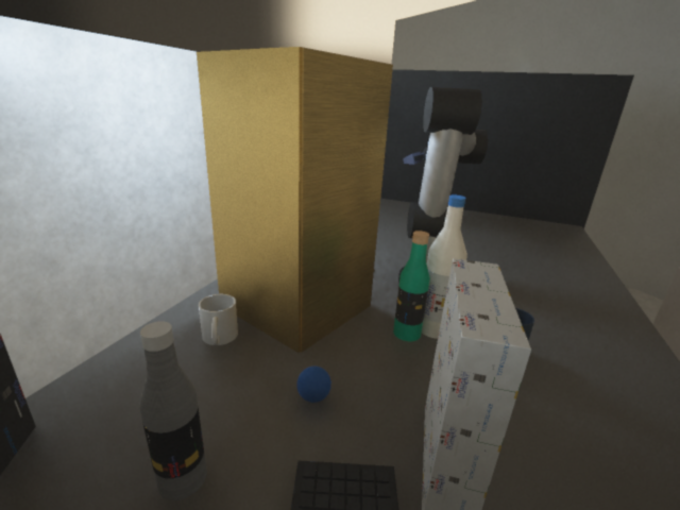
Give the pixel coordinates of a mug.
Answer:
(218, 319)

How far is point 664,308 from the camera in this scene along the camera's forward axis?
71.70 inches

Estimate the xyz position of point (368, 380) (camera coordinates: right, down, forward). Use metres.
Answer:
(0.051, 0.227, 0.659)

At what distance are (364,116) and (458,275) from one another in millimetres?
369

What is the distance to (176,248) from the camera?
4.227 feet

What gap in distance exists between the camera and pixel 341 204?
2.261 feet

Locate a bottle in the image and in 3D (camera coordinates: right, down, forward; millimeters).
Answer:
(442,265), at (203, 20, 724)

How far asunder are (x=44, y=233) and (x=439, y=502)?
1.00 meters

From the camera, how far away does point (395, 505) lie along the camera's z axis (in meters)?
0.45

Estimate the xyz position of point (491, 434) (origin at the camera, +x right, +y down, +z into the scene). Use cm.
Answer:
(15.0, 17.8, 36.4)

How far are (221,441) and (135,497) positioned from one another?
117 mm

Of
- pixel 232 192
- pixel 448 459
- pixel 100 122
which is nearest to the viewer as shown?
pixel 448 459

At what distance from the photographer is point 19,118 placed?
2.591 feet

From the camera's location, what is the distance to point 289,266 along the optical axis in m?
0.66

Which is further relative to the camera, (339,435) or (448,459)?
(339,435)

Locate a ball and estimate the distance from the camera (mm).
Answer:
[313, 384], 579 mm

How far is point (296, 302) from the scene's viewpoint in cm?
67.9

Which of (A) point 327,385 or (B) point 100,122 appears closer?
(A) point 327,385

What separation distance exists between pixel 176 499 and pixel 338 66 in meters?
0.65

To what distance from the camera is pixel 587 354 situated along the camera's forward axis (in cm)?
76.2
